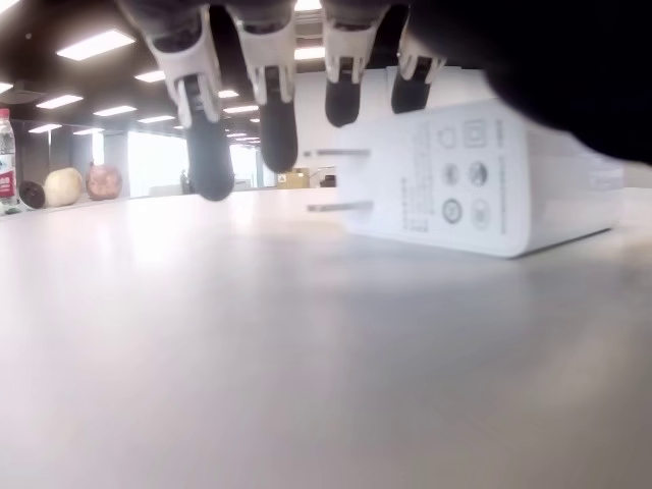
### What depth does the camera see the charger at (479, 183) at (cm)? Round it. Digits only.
7

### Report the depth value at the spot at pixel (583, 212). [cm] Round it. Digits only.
8

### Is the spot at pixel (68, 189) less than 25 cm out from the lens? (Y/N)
N

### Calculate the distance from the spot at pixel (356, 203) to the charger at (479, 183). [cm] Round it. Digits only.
4

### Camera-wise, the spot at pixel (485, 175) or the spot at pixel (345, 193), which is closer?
spot at pixel (485, 175)

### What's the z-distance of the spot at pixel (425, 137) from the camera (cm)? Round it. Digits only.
8

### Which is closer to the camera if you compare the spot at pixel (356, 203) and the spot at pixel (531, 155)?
spot at pixel (531, 155)

